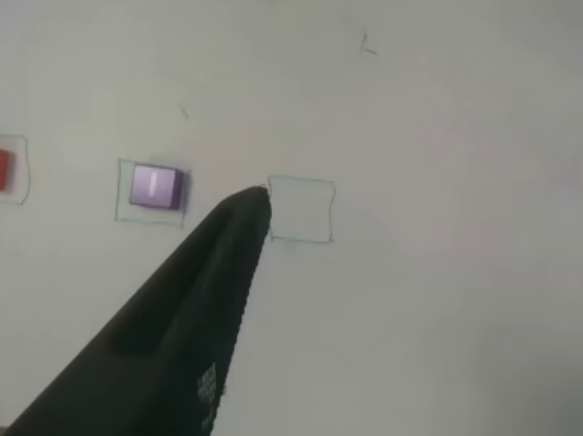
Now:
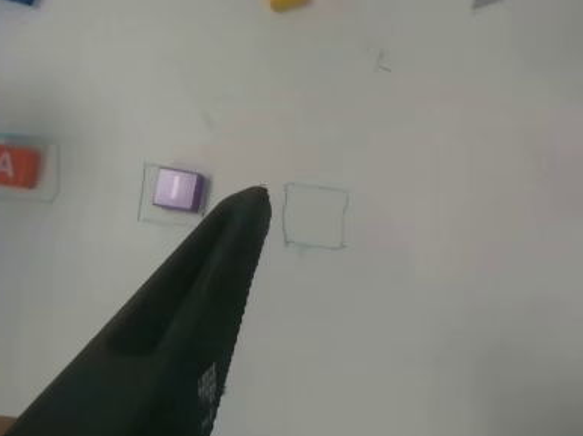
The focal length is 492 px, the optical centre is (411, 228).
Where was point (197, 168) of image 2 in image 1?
[175, 163]
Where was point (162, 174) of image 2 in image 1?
[138, 170]
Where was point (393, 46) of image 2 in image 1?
[378, 27]
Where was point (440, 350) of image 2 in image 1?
[435, 345]
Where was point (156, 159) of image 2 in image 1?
[130, 155]
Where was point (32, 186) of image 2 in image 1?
[1, 187]
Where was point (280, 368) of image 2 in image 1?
[271, 368]
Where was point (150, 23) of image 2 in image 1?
[117, 9]
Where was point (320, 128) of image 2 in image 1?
[304, 118]
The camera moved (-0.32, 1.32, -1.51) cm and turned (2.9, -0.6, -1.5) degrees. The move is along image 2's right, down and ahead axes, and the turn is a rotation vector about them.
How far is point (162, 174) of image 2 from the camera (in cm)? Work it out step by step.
Same point in image 1: (138, 170)
Lens distortion: small
Corrected for the turn = (138, 170) rotated by (-2.9, 0.6, 1.5) degrees = (147, 188)
Disparity in x = 147 - 162 = -15 px
Pixels from centre = 147 - 411 = -264 px
Depth = (focal length * move right - pixels from centre * move ahead) / disparity = (492 * (-0.32) - (-264) * (-1.51)) / (-15) = (-157.44 - 398.64) / (-15) = -556.08 / (-15) = 37.1 cm
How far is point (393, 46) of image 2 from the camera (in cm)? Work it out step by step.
Same point in image 1: (378, 27)
Lens distortion: small
Corrected for the turn = (378, 27) rotated by (-2.9, 0.6, 1.5) degrees = (389, 55)
Disparity in y = 55 - 46 = 9 px, too small to triangulate
Estimated depth ~ 40.7 cm
